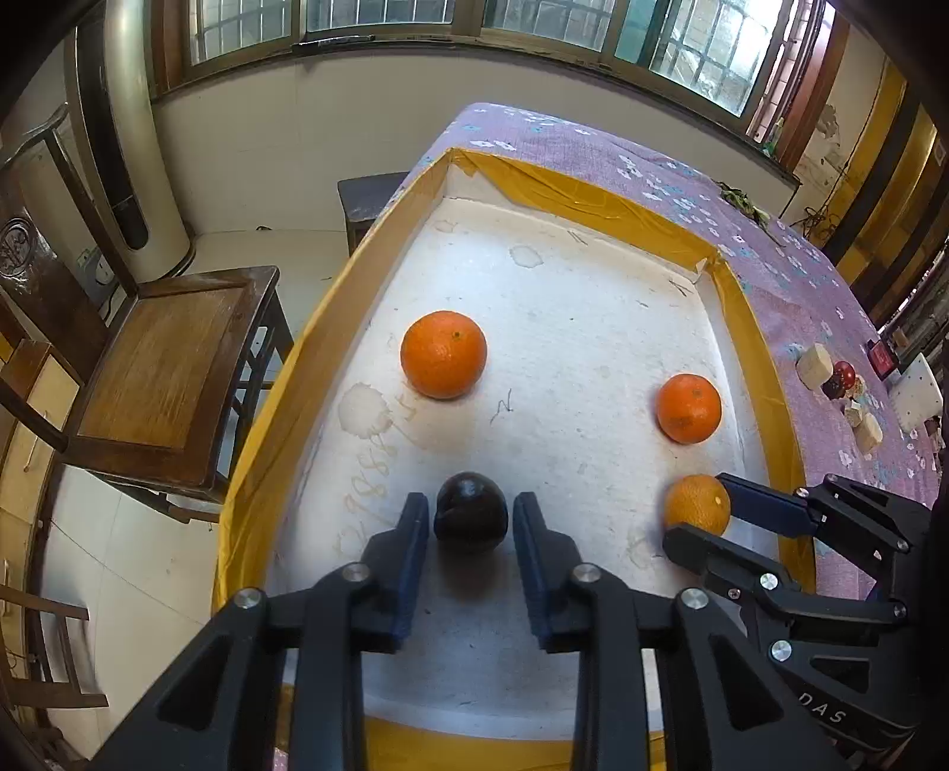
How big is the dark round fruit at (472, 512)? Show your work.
Real span ≈ 2.7 cm
Endpoints: (467, 553), (477, 473)
Span in pixels = √((477 - 467)² + (553 - 473)²) = 81 px
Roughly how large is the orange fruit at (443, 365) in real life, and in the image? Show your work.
Real span ≈ 3.5 cm
Endpoints: (443, 310), (443, 398)
Span in pixels = 398 - 310 = 88 px
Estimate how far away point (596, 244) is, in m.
0.246
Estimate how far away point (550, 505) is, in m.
0.139
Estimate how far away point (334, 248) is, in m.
1.368
